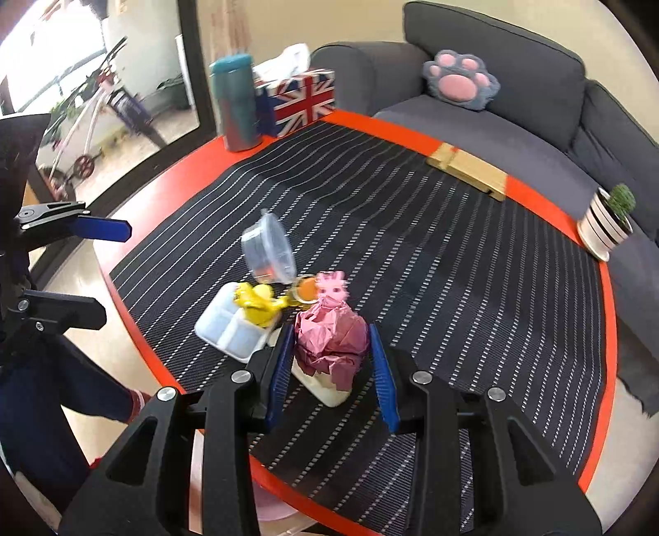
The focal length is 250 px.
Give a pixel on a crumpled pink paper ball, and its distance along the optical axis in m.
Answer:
[332, 342], 0.109 m

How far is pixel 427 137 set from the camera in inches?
15.94

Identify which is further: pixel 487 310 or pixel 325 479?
pixel 487 310

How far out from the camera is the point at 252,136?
1.168 feet

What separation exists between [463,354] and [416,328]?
49 mm

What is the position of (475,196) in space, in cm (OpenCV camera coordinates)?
(20.4, -9.8, 30.2)

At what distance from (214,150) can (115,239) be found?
0.953ft

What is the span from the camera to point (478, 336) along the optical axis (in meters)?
0.189

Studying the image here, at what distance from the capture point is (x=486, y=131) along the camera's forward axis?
549 mm

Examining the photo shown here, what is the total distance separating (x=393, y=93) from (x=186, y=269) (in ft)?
2.338

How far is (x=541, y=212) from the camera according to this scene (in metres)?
0.295

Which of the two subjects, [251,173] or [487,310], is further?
[251,173]

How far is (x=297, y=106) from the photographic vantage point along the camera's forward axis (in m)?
0.375

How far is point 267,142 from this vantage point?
0.381m

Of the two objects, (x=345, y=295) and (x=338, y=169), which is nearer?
(x=345, y=295)

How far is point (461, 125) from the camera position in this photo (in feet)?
1.817

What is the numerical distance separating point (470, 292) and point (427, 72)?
0.884m

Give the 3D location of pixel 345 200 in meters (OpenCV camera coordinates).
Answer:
(0.019, -0.077, 0.284)
